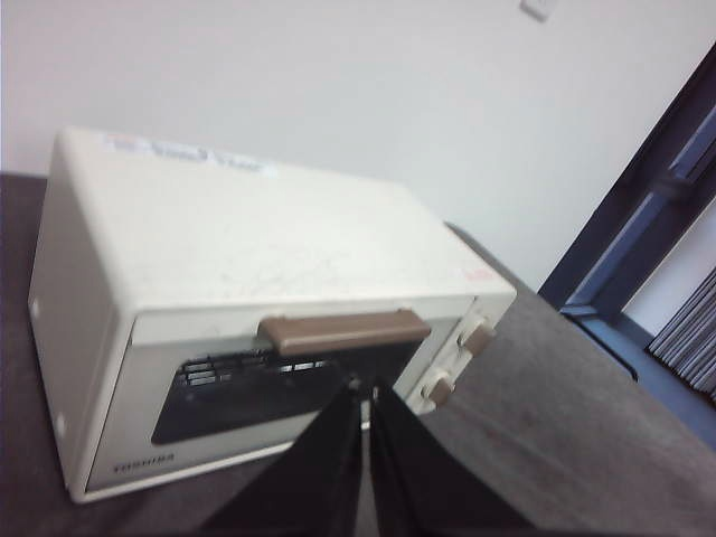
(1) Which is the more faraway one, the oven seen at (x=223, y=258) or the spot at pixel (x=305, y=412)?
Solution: spot at pixel (x=305, y=412)
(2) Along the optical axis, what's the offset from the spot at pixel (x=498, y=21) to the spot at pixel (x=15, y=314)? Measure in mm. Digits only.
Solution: -437
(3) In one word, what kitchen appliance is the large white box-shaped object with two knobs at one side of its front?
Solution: Oven
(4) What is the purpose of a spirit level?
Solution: A spirit level is used to check whether a surface is perfectly horizontal or vertical.
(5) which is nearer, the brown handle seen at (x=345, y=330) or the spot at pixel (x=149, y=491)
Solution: brown handle seen at (x=345, y=330)
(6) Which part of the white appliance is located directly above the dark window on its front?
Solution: A brown handle
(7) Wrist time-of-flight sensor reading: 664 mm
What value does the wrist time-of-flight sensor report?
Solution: The wrist time-of-flight sensor reports 664 mm.
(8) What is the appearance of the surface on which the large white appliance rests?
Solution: The appliance rests on a flat, dark grey surface.
